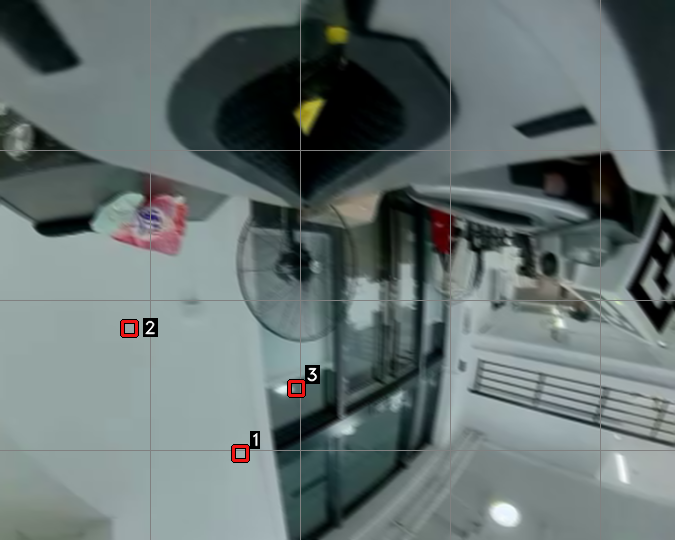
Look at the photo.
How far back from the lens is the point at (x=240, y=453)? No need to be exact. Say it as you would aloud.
four feet
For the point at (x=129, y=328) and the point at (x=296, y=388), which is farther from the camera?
the point at (x=296, y=388)
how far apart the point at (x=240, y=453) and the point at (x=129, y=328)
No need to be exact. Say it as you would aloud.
three feet
